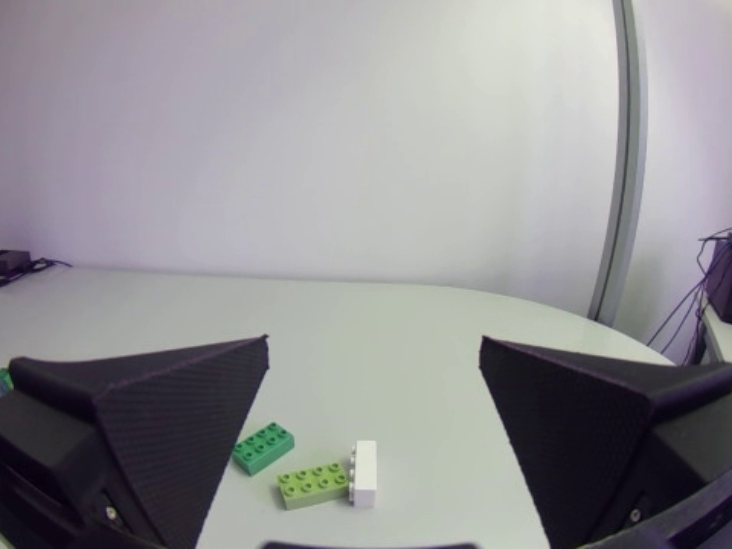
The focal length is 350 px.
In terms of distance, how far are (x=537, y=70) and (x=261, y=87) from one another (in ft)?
2.179

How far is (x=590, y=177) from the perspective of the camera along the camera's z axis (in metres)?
0.761

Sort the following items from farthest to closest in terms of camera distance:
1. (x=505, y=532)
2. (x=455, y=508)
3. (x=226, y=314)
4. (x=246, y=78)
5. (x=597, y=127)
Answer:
(x=597, y=127) → (x=246, y=78) → (x=226, y=314) → (x=455, y=508) → (x=505, y=532)

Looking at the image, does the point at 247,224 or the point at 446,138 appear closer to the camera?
the point at 446,138

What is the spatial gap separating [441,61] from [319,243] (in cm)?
51.2

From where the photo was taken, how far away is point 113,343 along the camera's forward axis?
0.469m

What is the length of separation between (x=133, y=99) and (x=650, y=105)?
4.827 feet

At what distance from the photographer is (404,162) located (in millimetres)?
747

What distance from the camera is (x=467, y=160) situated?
74.7 centimetres

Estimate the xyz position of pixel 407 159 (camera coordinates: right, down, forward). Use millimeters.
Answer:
(93, -258, 745)

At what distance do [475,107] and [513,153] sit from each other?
14.4cm

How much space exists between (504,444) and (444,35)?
31.52 inches

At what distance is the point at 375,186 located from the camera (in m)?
0.765

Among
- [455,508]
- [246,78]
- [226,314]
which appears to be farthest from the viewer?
[246,78]

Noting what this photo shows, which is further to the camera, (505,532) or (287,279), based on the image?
(287,279)

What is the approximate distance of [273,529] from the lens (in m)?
0.232

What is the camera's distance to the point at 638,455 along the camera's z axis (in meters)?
0.042

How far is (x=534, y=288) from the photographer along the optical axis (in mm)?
863

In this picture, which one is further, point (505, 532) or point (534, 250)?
point (534, 250)

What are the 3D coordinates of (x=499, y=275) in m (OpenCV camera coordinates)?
(0.341, 0.004, 0.846)

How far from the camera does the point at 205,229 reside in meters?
0.784

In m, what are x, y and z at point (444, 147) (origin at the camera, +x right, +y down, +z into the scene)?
(0.177, -0.288, 0.737)

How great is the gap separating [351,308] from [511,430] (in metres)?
0.590
